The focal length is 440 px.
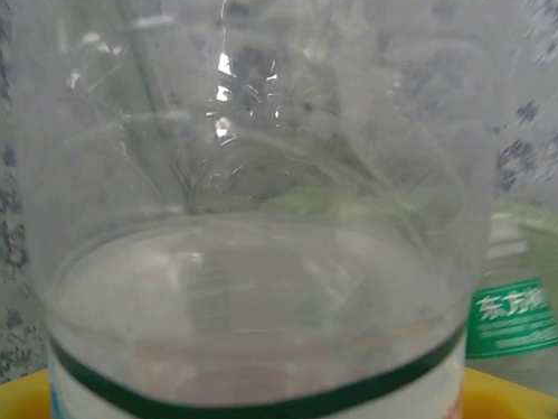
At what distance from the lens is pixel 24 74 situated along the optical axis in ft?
0.712

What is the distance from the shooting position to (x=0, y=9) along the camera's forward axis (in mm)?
202

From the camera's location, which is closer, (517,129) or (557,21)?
(557,21)

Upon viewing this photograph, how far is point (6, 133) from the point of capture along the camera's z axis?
0.702ft

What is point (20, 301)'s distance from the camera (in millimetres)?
236

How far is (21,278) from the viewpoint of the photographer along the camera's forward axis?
0.235 metres

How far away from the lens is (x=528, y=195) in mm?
320

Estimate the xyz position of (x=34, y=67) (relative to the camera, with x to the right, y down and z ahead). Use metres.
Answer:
(-0.127, -0.073, 0.218)

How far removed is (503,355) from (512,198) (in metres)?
0.179

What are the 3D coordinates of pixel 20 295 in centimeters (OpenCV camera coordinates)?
(-14.4, 4.8, 23.6)

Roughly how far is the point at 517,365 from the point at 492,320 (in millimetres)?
18

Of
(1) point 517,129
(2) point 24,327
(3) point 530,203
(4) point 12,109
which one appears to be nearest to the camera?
(4) point 12,109

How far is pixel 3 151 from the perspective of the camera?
21.4cm

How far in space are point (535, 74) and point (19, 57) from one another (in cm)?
28.0

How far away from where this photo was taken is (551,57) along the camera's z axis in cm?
24.4

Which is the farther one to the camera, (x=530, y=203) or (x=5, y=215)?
(x=530, y=203)

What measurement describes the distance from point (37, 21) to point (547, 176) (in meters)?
0.326
